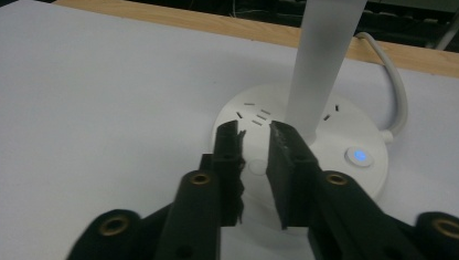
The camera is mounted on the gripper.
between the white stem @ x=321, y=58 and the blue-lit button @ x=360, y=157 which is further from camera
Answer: blue-lit button
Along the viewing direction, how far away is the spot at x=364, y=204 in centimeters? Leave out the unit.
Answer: 6.1
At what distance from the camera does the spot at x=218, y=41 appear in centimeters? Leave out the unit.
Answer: 30.1
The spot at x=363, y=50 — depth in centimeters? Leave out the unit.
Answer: 29.5
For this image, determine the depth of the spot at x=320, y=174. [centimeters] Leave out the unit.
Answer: 7.5
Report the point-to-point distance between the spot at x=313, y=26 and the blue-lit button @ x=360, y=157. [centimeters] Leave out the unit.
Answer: 8.6
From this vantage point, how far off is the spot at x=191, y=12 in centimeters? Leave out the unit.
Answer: 39.6
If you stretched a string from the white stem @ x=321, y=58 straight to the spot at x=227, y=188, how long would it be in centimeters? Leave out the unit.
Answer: 7.6
